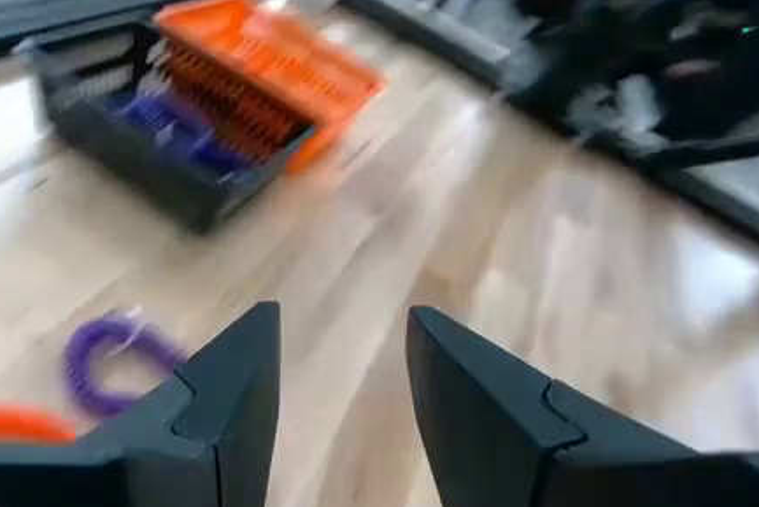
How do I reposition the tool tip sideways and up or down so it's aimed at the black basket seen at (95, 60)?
5.9 inches to the left / 1.4 inches up
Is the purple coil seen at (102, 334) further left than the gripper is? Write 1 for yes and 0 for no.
1
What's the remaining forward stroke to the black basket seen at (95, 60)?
11.6 inches
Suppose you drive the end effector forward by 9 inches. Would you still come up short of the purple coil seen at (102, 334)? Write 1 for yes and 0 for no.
0
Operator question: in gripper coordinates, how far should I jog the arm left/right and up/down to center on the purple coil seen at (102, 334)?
4.1 inches to the left / 3.1 inches down
